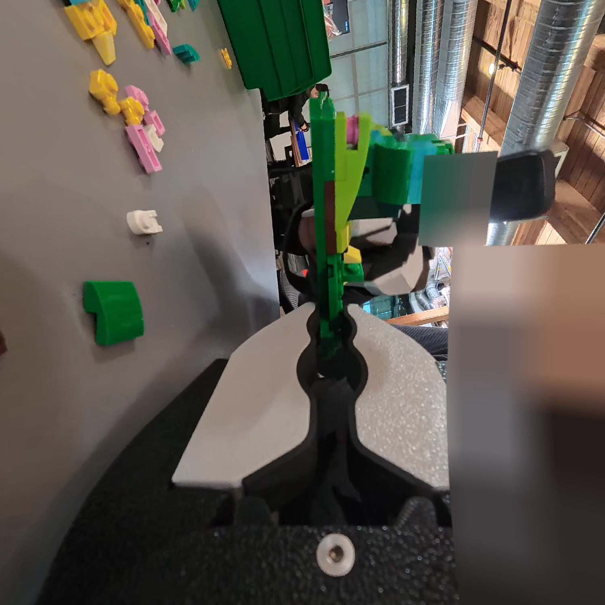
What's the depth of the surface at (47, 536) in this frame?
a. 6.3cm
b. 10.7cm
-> a.
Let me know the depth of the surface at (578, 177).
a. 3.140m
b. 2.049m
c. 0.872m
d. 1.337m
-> a.
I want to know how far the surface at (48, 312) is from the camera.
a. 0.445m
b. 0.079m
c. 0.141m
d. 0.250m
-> b.
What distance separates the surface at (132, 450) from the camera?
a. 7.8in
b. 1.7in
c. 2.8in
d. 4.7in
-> c.
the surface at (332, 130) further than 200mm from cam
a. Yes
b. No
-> b.
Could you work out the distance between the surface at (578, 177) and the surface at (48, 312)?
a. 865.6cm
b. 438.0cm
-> b.
